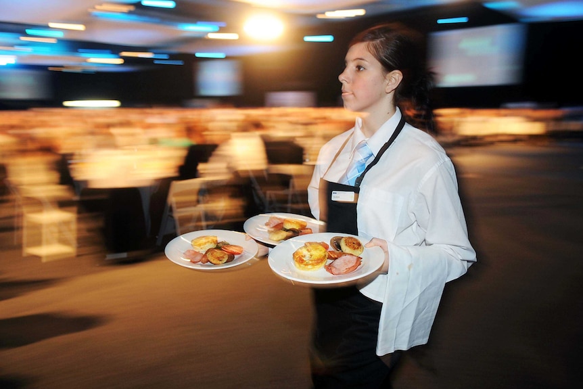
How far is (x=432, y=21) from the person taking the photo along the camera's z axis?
971 centimetres

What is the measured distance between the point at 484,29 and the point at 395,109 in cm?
1052

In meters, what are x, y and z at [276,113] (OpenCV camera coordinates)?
(-0.26, -1.42, 7.23)

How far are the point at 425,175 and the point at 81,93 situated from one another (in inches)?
561

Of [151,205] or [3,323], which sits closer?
[3,323]

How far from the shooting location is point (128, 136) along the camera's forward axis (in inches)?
171

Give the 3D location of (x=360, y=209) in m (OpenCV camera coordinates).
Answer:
(0.19, 0.04, 1.12)

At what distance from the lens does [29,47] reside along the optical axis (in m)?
10.3

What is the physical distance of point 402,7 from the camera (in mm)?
9203

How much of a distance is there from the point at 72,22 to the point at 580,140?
13924 mm

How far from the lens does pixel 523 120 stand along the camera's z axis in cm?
1184

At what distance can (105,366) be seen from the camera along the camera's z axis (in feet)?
7.25

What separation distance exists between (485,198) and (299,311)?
165 inches

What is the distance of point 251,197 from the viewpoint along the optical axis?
4.35m

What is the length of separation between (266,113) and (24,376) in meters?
4.97

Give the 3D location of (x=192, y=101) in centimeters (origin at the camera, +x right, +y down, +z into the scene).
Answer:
(-316, -296, 1317)

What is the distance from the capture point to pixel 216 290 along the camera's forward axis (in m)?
3.12

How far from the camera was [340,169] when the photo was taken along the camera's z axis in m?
1.27

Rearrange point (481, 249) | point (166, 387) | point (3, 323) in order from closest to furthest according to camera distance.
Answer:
point (166, 387) < point (3, 323) < point (481, 249)

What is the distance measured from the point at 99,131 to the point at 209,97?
997 cm

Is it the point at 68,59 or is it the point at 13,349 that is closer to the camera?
the point at 13,349

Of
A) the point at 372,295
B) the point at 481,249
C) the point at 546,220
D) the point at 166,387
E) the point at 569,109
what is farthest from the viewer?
the point at 569,109

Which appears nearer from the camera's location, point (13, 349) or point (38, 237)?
point (13, 349)
